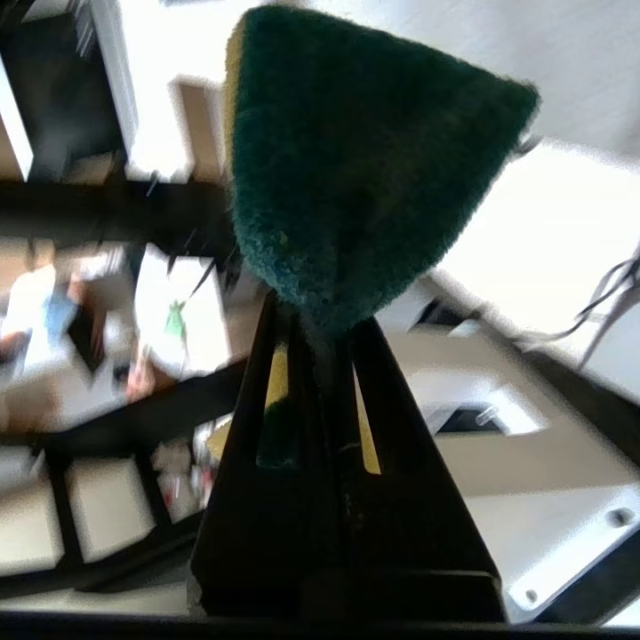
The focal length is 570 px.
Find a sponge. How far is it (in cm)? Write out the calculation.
Pixel: (374, 127)
Opposite edges: (293, 305), (396, 38)
Size in the image = √((396 - 293)² + (305 - 38)²) = 286 px
Real size ≈ 5.1 cm
Distance from the camera = focal length × real size / size in the image = 570 × 5.1 / 286 = 10.2 cm
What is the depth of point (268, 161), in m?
0.103
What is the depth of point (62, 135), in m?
1.345
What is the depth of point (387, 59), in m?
0.100
